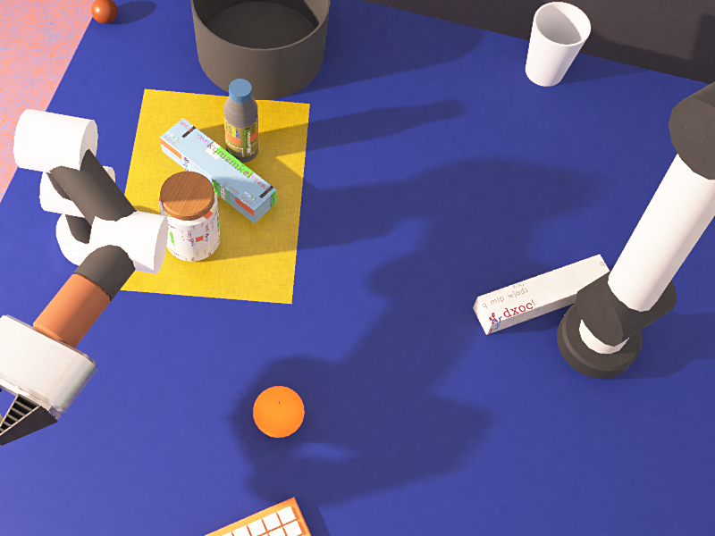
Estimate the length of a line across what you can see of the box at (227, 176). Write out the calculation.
Physical size ≈ 18.4 cm
Edges: (168, 130), (268, 209)
Apparent size = sqrt((268 - 168)^2 + (209 - 130)^2) = 127 px
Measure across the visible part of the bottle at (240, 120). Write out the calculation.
Physical size ≈ 4.5 cm
Edges: (224, 120), (257, 120)
Apparent size = 257 - 224 = 33 px
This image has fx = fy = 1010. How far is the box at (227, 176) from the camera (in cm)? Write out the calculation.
Distance = focal length * physical size / apparent size = 1010 * 18.4 / 127 = 146.3 cm
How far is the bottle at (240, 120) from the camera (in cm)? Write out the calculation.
Distance = focal length * physical size / apparent size = 1010 * 4.5 / 33 = 137.7 cm
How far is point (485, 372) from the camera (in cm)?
132.3
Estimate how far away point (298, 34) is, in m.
1.564
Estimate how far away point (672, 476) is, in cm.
127.6
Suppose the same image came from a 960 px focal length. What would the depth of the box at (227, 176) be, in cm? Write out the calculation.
Distance = focal length * physical size / apparent size = 960 * 18.4 / 127 = 139.1 cm
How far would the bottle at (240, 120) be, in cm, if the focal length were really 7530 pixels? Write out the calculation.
Distance = focal length * physical size / apparent size = 7530 * 4.5 / 33 = 1026.8 cm
